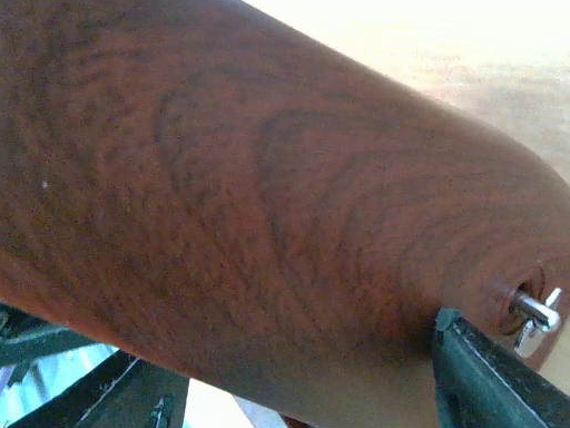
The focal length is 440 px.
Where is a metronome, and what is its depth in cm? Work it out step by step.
Position in the image: (233, 166)
Endpoints: (156, 364), (299, 34)
Size in pixels = sqrt((299 - 156)**2 + (364 - 34)**2) = 360 px
True size ~ 5.9 cm
Depth = focal length * true size / size in pixels = 440 * 5.9 / 360 = 7.2 cm
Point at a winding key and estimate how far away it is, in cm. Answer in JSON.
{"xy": [536, 312], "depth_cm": 11.3}
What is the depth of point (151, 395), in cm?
7.5
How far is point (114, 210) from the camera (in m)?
0.06
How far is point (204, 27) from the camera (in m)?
0.07
